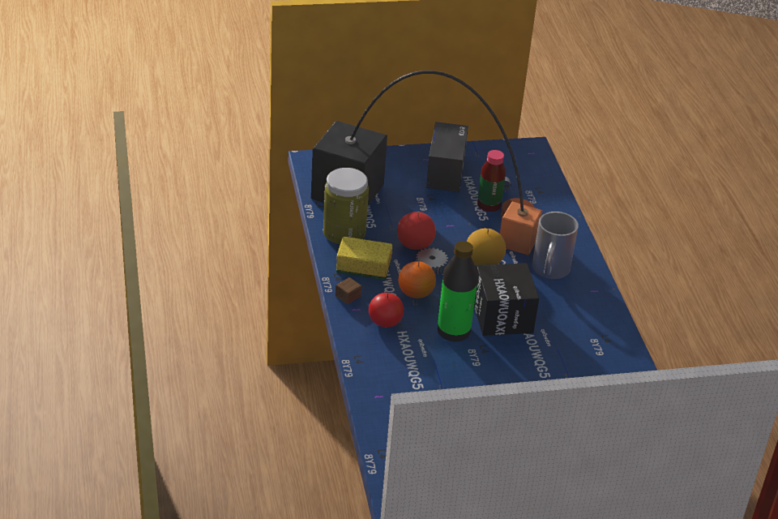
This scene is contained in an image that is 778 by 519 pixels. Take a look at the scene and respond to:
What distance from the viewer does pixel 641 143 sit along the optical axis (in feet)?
14.313

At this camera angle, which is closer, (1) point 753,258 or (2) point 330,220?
(2) point 330,220

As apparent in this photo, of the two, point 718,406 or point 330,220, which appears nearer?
point 718,406

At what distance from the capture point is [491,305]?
243.9 cm

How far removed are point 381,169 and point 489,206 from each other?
21.8 cm

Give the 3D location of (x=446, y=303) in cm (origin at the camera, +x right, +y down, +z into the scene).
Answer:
(9.5, 7.4, 242.4)

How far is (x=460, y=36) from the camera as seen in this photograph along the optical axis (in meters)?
3.024

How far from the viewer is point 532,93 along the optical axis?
4546mm

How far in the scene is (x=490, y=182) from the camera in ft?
8.914

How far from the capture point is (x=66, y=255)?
3788 mm

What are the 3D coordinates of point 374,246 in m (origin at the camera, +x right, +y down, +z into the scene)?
(-0.027, -0.022, 2.590)

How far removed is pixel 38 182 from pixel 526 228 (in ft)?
6.120

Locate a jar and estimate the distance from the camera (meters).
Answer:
(345, 205), 2.588 meters

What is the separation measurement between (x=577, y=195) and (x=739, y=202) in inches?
18.45

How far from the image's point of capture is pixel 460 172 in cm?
277.3

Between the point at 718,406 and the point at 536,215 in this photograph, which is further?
the point at 536,215

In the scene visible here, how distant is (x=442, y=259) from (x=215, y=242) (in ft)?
4.520

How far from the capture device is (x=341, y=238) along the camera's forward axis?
2.635 m
